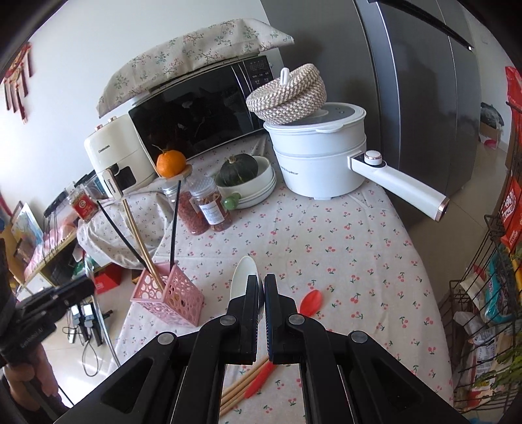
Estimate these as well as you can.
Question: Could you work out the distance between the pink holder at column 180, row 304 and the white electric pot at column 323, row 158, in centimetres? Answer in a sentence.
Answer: The straight-line distance between the pink holder at column 180, row 304 and the white electric pot at column 323, row 158 is 35.9 centimetres.

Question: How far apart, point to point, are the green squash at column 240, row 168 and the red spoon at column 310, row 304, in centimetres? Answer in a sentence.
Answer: As the crow flies, the green squash at column 240, row 168 to the red spoon at column 310, row 304 is 33.8 centimetres.

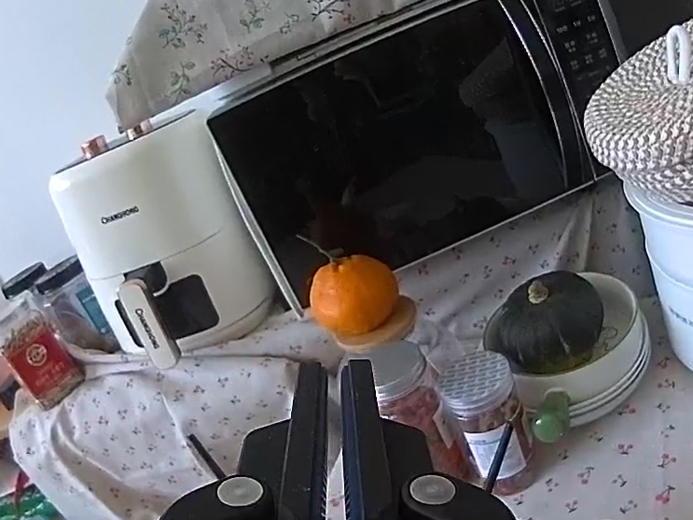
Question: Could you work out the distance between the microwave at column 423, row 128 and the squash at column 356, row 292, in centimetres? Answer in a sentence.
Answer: The straight-line distance between the microwave at column 423, row 128 and the squash at column 356, row 292 is 19.5 centimetres.

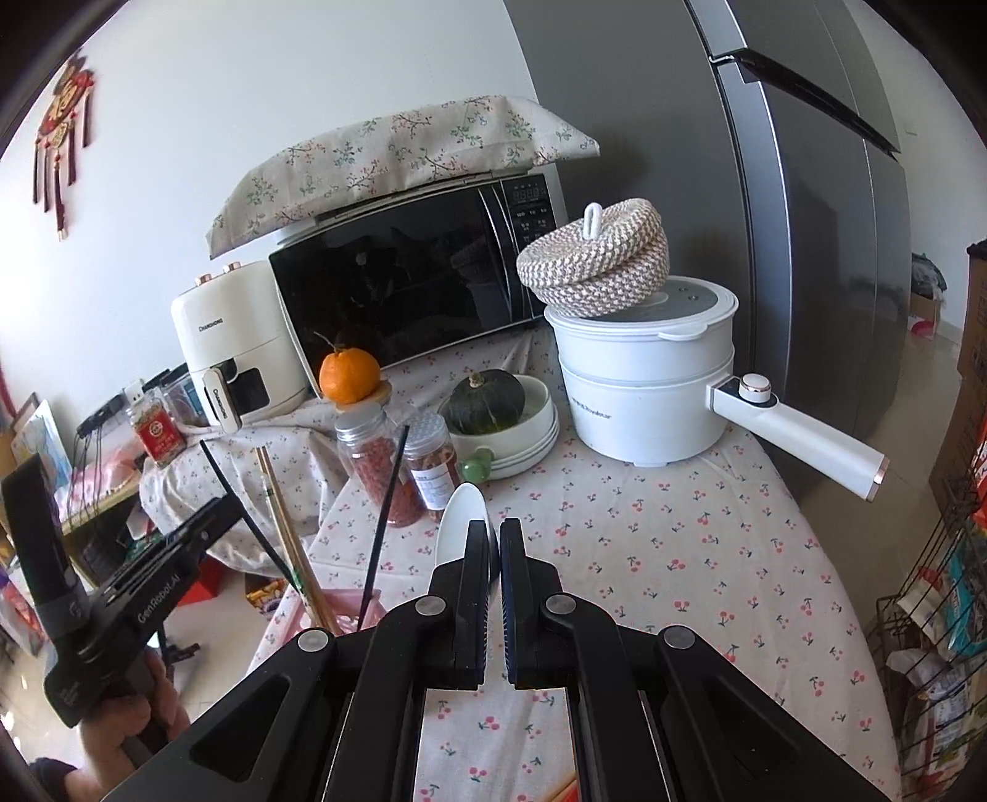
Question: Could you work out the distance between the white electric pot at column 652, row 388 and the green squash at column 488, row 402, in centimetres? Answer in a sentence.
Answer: The straight-line distance between the white electric pot at column 652, row 388 and the green squash at column 488, row 402 is 19.3 centimetres.

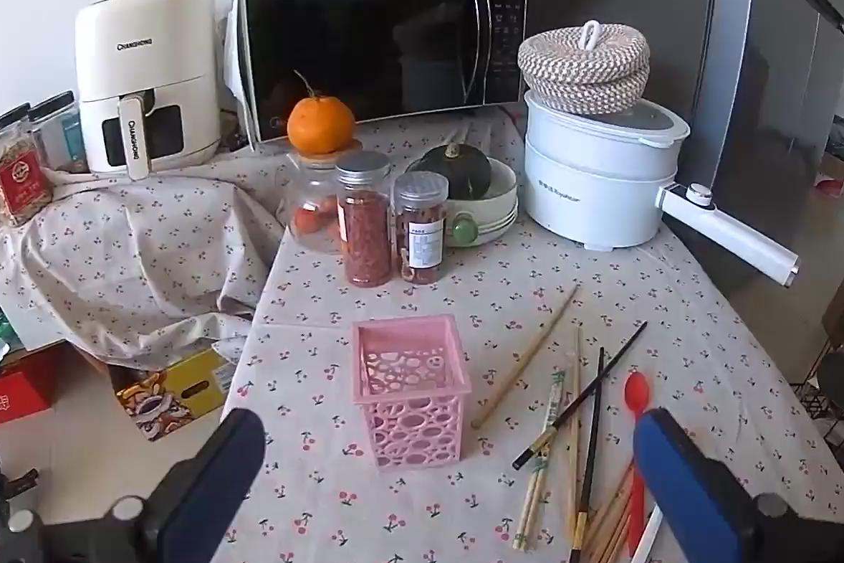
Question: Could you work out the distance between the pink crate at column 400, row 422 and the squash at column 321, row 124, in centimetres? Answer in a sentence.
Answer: The straight-line distance between the pink crate at column 400, row 422 and the squash at column 321, row 124 is 35.1 centimetres.

